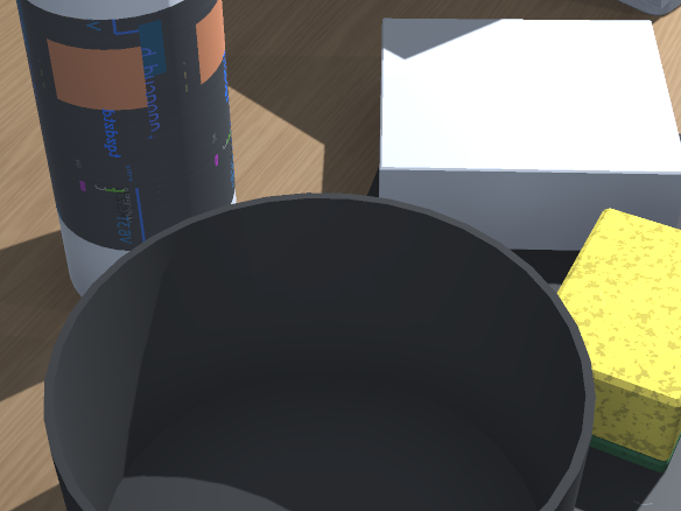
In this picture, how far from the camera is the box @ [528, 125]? about 58.8 centimeters
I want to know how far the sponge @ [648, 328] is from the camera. about 50.7 centimeters
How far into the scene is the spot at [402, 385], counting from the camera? about 53.3 centimeters
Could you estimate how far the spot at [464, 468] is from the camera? about 50.5 centimeters
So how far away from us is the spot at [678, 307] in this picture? about 51.5 centimeters
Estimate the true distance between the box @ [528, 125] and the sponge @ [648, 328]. about 12.1 centimeters
